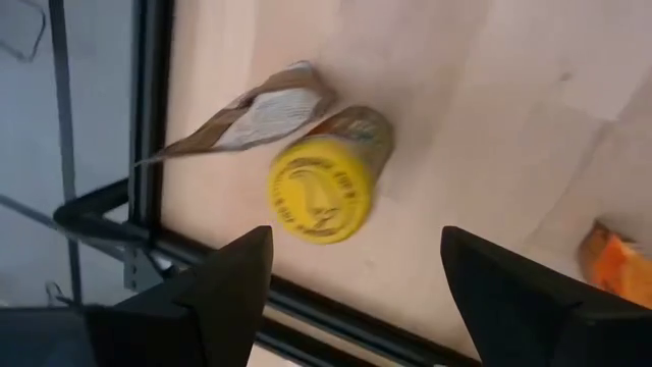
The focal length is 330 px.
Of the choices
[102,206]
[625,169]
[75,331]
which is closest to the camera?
[75,331]

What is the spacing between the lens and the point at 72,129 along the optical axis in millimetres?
1228

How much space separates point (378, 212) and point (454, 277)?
15.2 centimetres

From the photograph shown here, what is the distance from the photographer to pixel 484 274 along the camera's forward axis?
0.08 m

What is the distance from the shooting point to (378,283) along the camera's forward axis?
0.28 m

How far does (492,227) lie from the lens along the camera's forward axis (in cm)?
23.4

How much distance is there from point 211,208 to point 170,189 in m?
0.04

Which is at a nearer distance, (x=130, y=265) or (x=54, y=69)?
(x=130, y=265)

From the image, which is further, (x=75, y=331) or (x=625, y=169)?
(x=625, y=169)

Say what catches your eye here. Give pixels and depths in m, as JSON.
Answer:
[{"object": "yellow-lidded jar", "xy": [317, 191], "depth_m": 0.139}, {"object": "brown packet", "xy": [250, 114], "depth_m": 0.167}]

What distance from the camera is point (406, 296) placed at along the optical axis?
0.27 m

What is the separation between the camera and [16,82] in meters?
1.24

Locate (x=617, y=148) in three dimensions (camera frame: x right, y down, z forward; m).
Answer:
(0.174, -0.023, 0.197)

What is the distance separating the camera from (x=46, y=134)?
4.273ft

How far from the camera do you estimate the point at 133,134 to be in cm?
26.4

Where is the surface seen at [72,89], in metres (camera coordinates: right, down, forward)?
(-0.907, -0.345, 1.156)

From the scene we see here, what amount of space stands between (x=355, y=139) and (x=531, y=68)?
12.4cm

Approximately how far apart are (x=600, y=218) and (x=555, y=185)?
0.121ft
